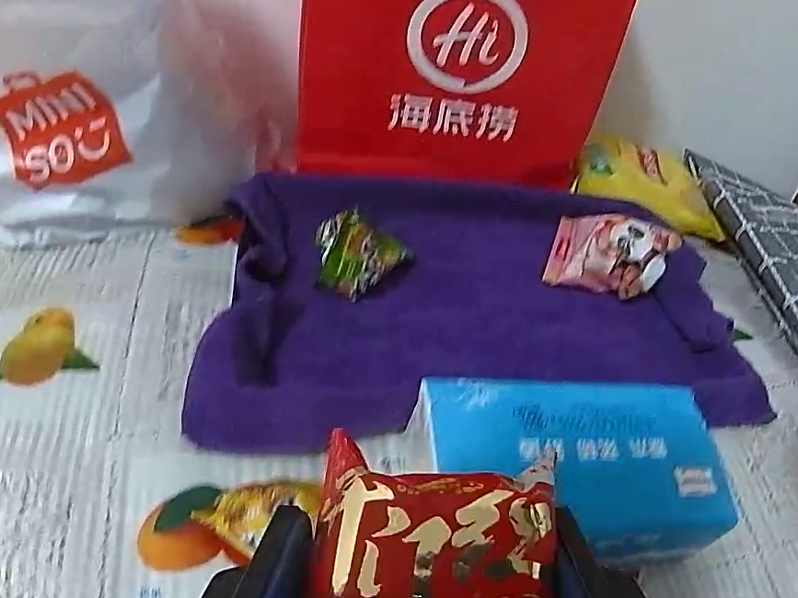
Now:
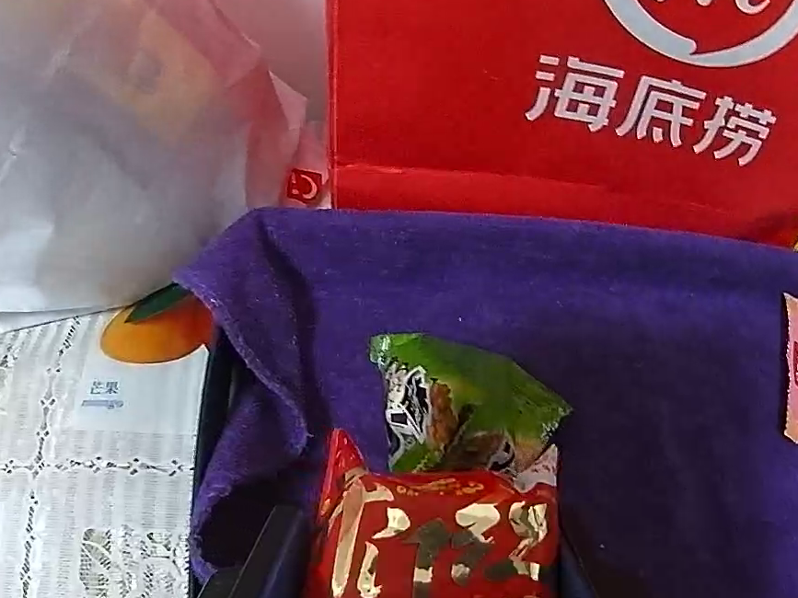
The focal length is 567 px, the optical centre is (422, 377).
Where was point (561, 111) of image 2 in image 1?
[405, 121]
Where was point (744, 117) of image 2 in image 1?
[499, 114]
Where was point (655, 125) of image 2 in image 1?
[452, 124]
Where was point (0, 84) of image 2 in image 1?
[169, 93]
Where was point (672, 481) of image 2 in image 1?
[473, 293]
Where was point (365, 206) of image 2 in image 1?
[315, 171]
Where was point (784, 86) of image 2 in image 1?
[518, 95]
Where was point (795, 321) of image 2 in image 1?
[564, 227]
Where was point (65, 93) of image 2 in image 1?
[191, 103]
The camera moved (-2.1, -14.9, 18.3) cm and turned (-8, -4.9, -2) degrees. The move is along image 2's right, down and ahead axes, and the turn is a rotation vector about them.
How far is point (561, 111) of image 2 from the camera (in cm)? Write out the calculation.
In image 1: (405, 121)
Lens distortion: too large to triangulate
Estimated depth ~ 17.3 cm
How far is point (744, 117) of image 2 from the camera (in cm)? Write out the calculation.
In image 1: (499, 114)
Lens distortion: too large to triangulate
Estimated depth ~ 16.6 cm
